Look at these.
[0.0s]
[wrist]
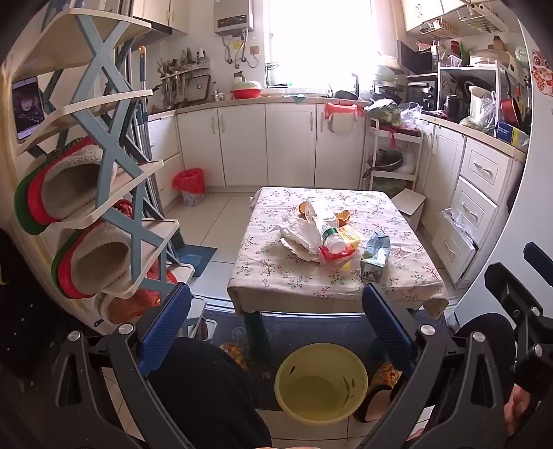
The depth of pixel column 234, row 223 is 5 feet.
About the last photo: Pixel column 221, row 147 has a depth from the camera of 5 feet.
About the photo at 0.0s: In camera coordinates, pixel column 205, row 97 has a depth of 6 feet.
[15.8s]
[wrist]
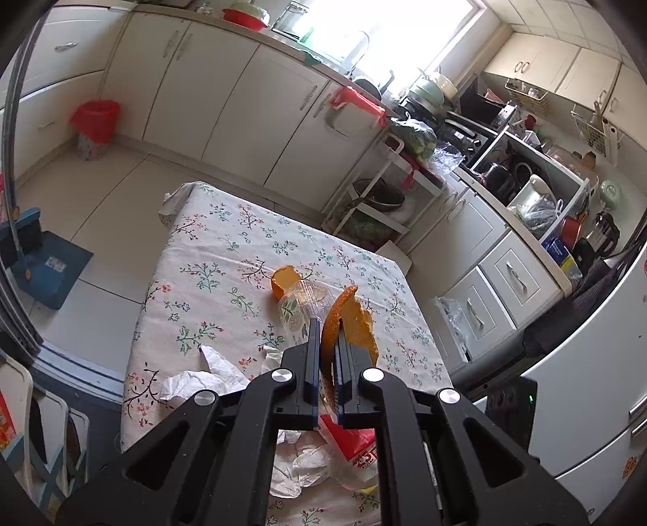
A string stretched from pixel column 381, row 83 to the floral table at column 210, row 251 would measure 5 feet.
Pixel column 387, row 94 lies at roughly 5 feet from the camera.
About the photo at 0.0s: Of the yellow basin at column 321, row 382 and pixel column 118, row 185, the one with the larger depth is the yellow basin at column 321, row 382.
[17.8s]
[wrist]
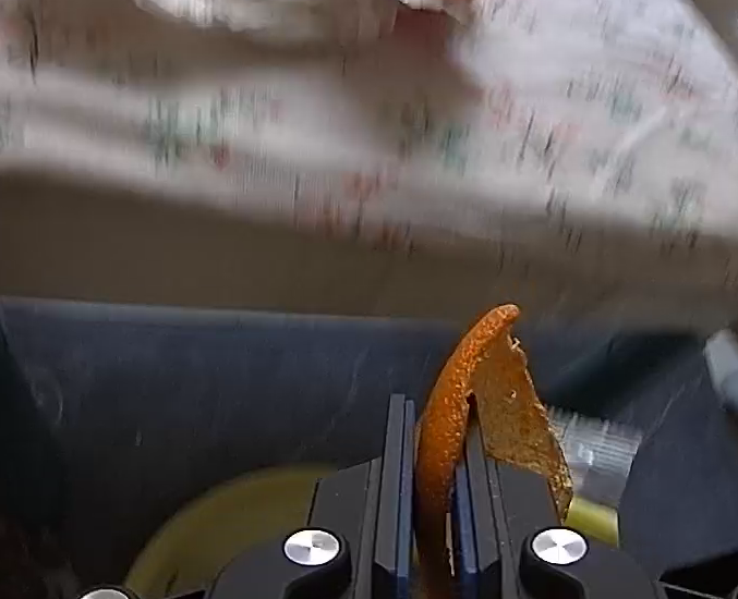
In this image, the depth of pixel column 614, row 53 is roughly 1 foot.
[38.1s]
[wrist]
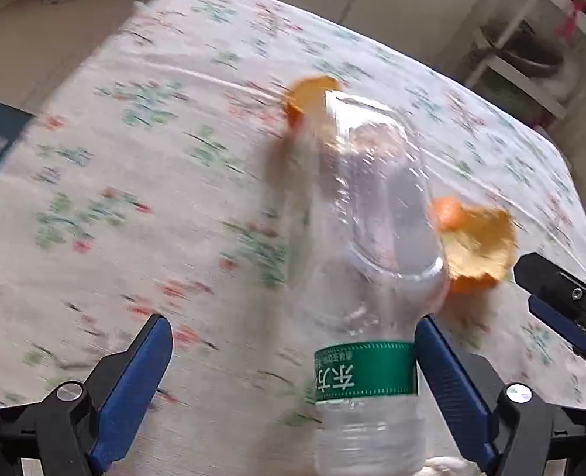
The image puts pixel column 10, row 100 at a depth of 2 feet.
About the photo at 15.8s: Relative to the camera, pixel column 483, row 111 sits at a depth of 4 feet.
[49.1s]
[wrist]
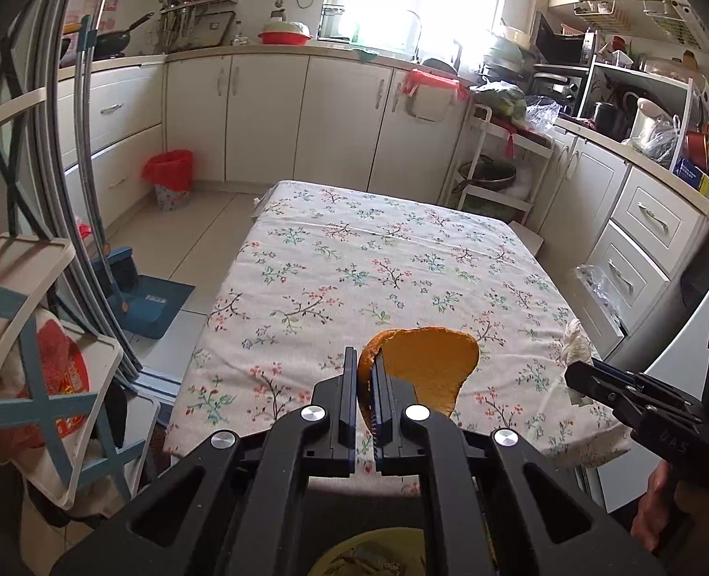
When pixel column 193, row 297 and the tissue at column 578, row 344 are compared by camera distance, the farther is pixel column 193, row 297.
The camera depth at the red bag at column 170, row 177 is 3 feet.
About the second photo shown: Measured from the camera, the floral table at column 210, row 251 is 1 foot away.
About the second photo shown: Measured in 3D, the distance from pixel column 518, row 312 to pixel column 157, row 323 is 3 feet.
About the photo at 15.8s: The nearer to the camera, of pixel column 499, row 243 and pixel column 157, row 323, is pixel column 157, row 323.
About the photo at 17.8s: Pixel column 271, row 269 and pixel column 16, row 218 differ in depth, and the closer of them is pixel column 16, row 218.
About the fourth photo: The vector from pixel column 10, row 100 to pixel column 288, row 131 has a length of 3 feet.
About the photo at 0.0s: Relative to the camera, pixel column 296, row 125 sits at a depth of 5 feet.
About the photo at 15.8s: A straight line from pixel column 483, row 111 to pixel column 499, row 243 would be 4 feet long.
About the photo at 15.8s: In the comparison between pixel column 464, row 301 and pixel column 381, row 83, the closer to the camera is pixel column 464, row 301.
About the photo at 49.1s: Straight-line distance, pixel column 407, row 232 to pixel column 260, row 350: 1 foot.
